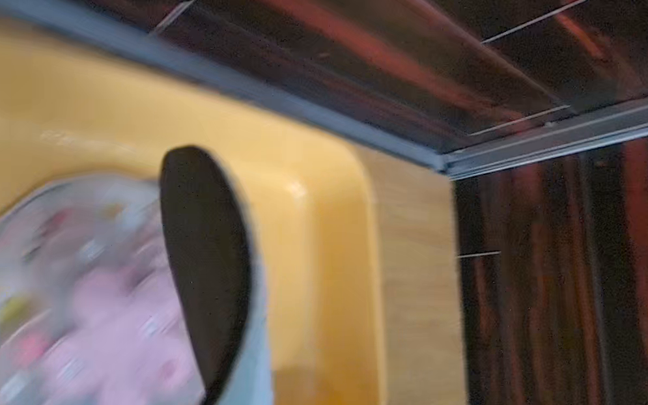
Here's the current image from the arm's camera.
[INFO] camera proximity point [430, 89] vs point [263, 2]: Point [263, 2]
[INFO] camera proximity point [539, 402] vs point [435, 53]: Point [435, 53]
[INFO] camera proximity point [49, 364] vs point [160, 39]: Point [49, 364]
[INFO] sensor-to-point [413, 74] distance: 18.9 in
[INFO] line length point [49, 364] to point [413, 74]: 16.1 in
[INFO] estimated 3D distance, point [160, 39] to point [430, 89]: 11.4 in
